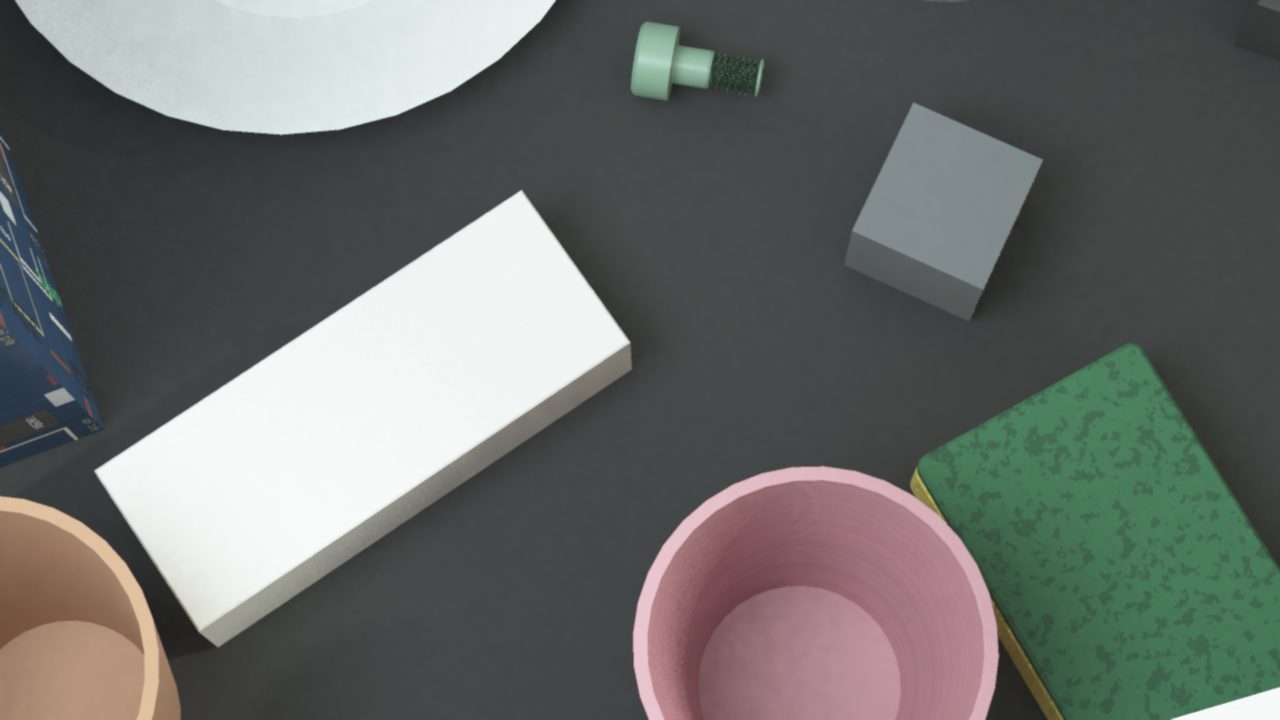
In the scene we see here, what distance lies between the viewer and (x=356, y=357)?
620mm

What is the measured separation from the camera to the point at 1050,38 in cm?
66.8

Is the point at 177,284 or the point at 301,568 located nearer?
the point at 301,568

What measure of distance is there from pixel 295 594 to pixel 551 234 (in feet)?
0.357

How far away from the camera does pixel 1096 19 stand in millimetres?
669

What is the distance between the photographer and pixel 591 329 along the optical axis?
2.038 feet

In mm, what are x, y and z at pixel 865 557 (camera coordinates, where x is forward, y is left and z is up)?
(598, -52, -46)

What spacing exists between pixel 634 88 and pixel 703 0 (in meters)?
0.036

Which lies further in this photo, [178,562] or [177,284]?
[177,284]

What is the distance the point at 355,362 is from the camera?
620mm

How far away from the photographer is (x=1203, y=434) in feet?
2.104

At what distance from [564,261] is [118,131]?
0.418 ft

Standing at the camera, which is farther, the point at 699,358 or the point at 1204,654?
the point at 699,358

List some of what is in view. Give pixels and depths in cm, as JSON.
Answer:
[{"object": "block", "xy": [941, 211], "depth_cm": 62.6}]

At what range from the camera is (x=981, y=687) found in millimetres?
551

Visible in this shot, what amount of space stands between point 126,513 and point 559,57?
0.163 m

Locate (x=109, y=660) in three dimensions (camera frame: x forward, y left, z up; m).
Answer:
(0.627, 0.129, -0.073)

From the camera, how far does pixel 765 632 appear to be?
2.055 feet
